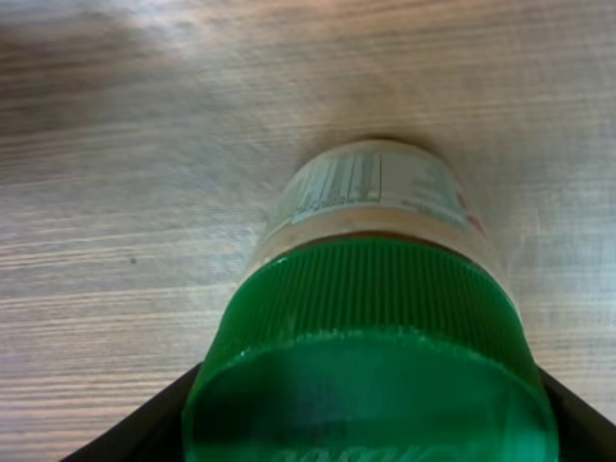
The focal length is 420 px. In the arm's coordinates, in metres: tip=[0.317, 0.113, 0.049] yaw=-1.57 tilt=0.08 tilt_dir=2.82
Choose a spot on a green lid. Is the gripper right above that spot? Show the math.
Green lid: at (368, 367)
Spot straight below the gripper: (374, 244)
Gap right in the image: about 0.001 m
Gap up in the image: about 0.032 m, ignoring height (the point only appears below the landing spot because of the viewpoint)
Image right, in the arm's axes = (cos(yaw), sin(yaw)) = (cos(-1.57), sin(-1.57)) = (0.001, -1.000)
Image up, in the arm's axes = (-sin(yaw), cos(yaw)) = (1.000, 0.001)
Move = gap right * image right + gap up * image up = 0.001 * (0.001, -1.000) + 0.032 * (1.000, 0.001) = (0.032, -0.001) m
Target = tip + move = (0.317, 0.113) + (0.032, -0.001) = (0.349, 0.112) m
Length of the move = sqrt(0.032^2 + (-0.001)^2) = 0.032 m
Lined up (within 0.02 m)? 0.032 >= 0.02, so no
